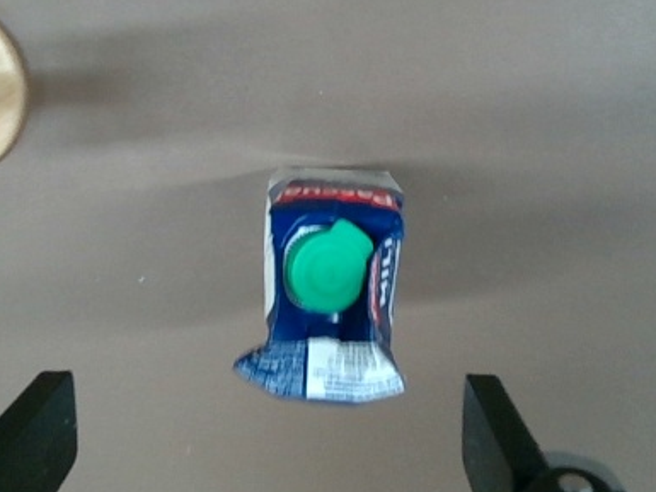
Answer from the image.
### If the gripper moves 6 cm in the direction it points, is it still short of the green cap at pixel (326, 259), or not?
yes

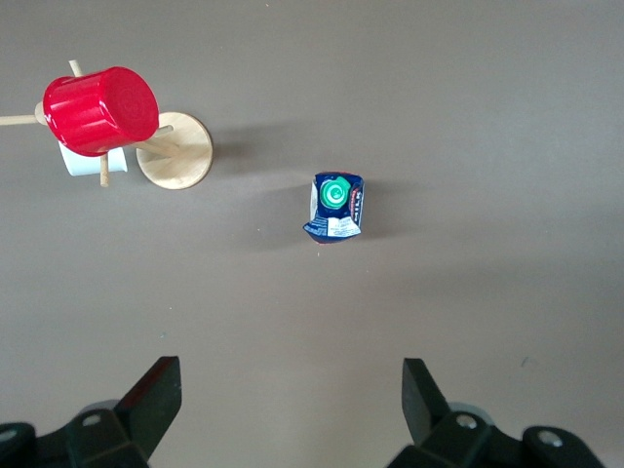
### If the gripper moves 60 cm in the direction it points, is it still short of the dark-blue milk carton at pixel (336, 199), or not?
no

